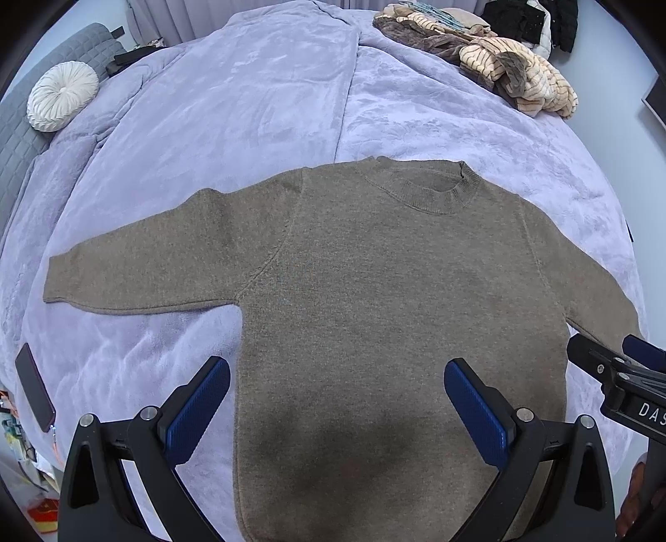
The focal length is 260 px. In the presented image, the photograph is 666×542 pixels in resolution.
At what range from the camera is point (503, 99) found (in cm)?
41.5

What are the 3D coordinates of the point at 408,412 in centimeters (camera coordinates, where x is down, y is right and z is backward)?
(12.8, 7.3, -22.5)

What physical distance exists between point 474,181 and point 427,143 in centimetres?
9.4

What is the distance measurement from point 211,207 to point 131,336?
0.641 ft

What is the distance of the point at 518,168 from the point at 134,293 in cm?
61.1

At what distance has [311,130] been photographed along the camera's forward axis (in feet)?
1.136

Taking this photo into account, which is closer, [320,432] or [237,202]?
[320,432]

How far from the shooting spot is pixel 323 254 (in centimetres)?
27.7

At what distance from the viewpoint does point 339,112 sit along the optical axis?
361mm

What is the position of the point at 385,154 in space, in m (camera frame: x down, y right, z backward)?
(-0.189, 0.074, -0.336)

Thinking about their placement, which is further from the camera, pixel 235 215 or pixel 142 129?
pixel 142 129

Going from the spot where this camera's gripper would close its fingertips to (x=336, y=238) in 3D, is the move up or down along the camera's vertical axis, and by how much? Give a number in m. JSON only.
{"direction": "up", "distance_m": 0.085}

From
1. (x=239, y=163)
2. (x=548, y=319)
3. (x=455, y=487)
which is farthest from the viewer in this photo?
(x=239, y=163)

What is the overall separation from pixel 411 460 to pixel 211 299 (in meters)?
0.271

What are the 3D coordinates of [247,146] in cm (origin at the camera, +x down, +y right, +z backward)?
(-20.7, -13.1, -33.1)

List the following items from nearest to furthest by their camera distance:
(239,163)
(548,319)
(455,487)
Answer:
(455,487) → (548,319) → (239,163)

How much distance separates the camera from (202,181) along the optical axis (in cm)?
30.8

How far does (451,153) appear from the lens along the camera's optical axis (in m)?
0.332

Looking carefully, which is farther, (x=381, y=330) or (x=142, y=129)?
(x=142, y=129)

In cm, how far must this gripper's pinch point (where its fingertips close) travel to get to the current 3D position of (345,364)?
12.1

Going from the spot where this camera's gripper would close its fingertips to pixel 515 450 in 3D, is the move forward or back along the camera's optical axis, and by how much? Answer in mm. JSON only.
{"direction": "back", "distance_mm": 82}

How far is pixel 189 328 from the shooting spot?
248 millimetres

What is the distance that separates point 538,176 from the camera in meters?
0.320

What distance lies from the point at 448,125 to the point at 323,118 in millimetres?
212

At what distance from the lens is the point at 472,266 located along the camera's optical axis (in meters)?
0.278

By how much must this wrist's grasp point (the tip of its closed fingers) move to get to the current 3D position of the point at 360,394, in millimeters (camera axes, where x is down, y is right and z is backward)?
(72, 25, -102)

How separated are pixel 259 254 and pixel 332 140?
8.14 inches
